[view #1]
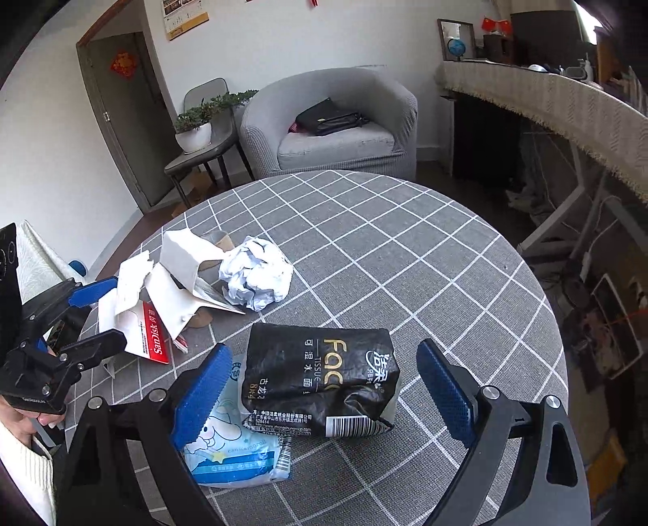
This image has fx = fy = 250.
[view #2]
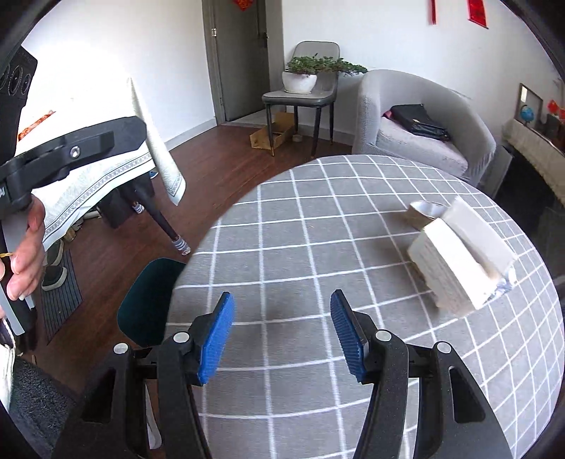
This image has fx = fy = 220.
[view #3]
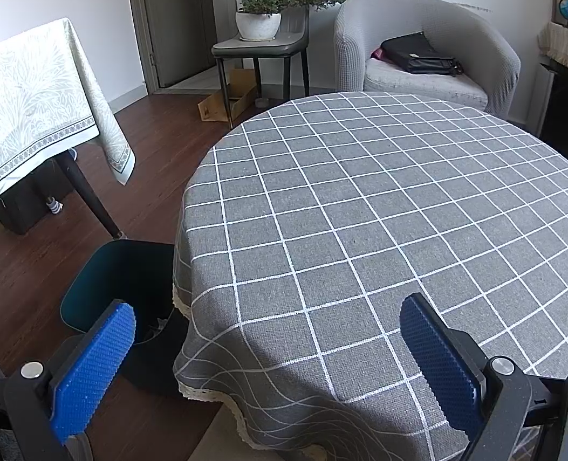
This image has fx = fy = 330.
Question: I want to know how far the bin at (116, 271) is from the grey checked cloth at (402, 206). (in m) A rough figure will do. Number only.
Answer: 0.59

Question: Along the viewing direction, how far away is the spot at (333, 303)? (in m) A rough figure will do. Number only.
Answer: 0.20

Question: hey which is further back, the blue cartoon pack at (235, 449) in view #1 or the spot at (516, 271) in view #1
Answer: spot at (516, 271) in view #1

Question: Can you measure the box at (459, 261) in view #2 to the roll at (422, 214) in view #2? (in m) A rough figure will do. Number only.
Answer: 0.07

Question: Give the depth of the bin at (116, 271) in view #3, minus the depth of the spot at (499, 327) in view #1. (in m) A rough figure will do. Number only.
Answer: 0.51

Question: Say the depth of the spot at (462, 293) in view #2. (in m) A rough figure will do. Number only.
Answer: 0.11

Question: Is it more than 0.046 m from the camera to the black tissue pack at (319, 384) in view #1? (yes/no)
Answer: yes

